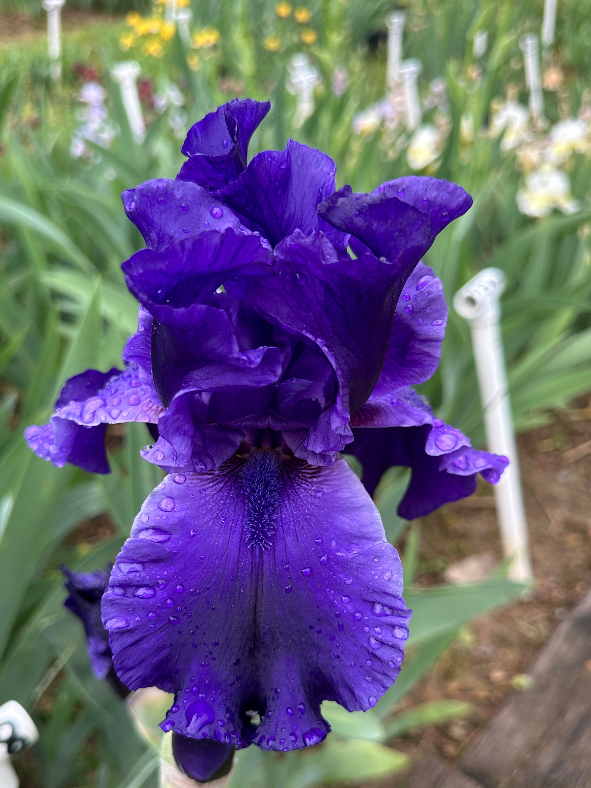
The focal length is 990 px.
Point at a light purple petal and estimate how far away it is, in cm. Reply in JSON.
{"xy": [258, 601], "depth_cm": 22.6}
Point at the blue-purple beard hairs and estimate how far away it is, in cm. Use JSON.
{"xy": [261, 497], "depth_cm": 24.1}
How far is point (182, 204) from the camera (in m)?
0.227
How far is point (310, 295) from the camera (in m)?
0.230
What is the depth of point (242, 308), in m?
0.248
